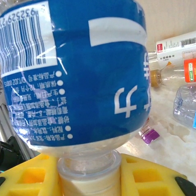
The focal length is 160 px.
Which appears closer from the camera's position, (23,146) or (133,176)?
(133,176)

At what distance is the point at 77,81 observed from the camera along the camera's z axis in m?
0.051

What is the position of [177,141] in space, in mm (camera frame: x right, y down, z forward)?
(157, 86, 326)

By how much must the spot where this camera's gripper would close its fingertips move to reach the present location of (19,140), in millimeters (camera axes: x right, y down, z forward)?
(-263, 111, 439)

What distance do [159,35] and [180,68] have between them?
103 mm

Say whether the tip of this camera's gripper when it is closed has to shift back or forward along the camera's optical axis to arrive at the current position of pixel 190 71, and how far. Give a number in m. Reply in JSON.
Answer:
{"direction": "forward", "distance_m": 0.231}

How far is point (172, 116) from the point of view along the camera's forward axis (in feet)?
1.157

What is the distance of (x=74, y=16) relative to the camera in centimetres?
4.9

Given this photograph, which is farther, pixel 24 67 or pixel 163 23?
pixel 163 23

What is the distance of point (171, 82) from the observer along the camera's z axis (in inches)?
14.79

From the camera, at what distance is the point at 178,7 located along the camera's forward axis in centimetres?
32.7

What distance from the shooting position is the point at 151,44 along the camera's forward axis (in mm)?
427

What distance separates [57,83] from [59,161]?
44mm

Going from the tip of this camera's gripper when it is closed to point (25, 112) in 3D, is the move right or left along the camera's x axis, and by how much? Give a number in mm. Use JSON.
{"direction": "left", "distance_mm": 19}

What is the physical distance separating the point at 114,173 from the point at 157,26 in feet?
1.236

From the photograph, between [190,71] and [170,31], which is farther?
[170,31]

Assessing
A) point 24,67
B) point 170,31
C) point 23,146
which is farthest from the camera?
point 23,146

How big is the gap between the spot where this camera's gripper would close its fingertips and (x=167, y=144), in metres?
0.285

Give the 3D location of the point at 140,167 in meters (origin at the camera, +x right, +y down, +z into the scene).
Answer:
(0.019, 0.031, 0.072)

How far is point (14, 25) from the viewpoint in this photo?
0.052 metres

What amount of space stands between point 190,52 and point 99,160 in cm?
35.8

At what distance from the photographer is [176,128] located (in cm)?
33.8

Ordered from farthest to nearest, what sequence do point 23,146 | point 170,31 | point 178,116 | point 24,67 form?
point 23,146 → point 170,31 → point 178,116 → point 24,67

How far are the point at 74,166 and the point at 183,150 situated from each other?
31.0 cm

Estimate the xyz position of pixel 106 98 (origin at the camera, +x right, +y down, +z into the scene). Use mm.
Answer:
(3, 0, 54)

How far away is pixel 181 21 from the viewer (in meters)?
0.358

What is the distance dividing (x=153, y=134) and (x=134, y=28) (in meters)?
0.299
